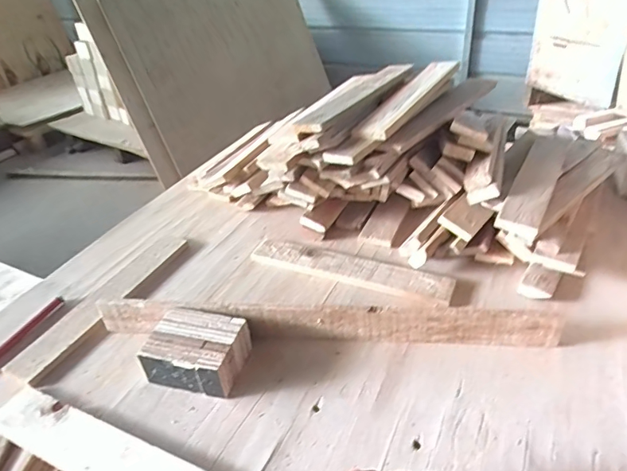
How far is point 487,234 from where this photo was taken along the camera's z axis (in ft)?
2.541

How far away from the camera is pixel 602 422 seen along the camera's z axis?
536mm

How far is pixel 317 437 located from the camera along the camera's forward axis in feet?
1.817

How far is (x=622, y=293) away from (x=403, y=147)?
40.6cm

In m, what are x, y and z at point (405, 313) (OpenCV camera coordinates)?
(0.126, 0.106, 0.634)

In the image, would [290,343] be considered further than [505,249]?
No

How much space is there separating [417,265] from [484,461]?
31.7 centimetres

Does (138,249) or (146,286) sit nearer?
(146,286)

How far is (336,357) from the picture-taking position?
0.650 meters

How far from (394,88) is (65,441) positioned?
80.9 centimetres

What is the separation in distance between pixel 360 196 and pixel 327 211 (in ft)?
0.259

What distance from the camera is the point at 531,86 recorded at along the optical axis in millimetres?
2096

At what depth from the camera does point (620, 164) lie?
88.1 centimetres

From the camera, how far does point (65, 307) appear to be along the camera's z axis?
78.5cm

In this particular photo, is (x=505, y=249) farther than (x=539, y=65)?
No

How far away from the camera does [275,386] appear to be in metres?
0.621

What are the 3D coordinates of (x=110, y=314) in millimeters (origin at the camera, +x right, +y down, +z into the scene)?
(-311, 121, 711)

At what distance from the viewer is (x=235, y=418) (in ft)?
1.922

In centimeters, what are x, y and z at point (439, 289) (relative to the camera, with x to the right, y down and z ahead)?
(19.9, 8.5, 73.2)

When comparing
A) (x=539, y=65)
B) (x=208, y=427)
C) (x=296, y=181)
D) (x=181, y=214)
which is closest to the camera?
(x=208, y=427)

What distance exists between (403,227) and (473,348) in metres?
0.303

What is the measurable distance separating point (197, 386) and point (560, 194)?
2.111ft

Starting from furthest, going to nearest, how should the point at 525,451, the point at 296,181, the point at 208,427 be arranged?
the point at 296,181, the point at 208,427, the point at 525,451
